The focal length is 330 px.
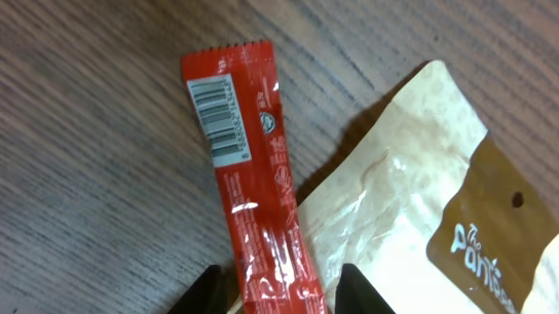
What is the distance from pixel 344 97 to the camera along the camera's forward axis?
0.438 feet

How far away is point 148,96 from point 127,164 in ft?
0.09

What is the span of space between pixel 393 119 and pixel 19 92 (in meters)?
0.14

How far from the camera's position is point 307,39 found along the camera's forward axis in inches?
4.99

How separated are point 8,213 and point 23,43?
63 mm

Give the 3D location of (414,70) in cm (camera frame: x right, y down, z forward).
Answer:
(5.5, -3.5, 13.6)

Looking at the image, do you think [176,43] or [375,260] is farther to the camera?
[375,260]

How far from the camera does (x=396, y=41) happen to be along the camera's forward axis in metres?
0.13

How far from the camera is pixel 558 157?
156 millimetres

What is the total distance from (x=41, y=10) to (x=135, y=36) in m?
0.03

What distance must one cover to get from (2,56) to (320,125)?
11.4 centimetres

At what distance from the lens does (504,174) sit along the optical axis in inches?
6.00

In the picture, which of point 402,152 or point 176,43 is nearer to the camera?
point 176,43

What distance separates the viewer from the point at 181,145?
5.04 inches

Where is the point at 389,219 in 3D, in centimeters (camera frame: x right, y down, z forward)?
(4.7, 2.7, 14.3)

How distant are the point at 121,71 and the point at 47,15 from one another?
0.093 ft

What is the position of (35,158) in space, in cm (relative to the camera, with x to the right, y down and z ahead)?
(-8.9, 0.1, 12.1)

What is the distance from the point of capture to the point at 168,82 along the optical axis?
0.401 ft

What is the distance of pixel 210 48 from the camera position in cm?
12.1

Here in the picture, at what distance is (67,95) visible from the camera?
4.64 inches
